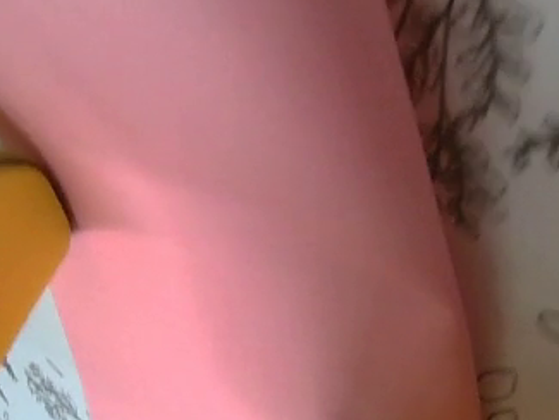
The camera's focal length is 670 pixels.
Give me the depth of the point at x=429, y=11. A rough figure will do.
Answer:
approx. 0.06 m
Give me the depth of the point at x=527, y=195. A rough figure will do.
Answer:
approx. 0.06 m
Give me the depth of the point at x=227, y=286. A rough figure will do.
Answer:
approx. 0.09 m
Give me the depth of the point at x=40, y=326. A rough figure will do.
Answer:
approx. 0.15 m
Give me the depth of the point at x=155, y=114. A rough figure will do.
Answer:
approx. 0.08 m
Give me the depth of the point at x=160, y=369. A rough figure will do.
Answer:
approx. 0.11 m
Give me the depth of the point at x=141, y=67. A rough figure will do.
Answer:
approx. 0.08 m
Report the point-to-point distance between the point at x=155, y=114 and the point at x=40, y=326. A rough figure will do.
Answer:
approx. 0.08 m
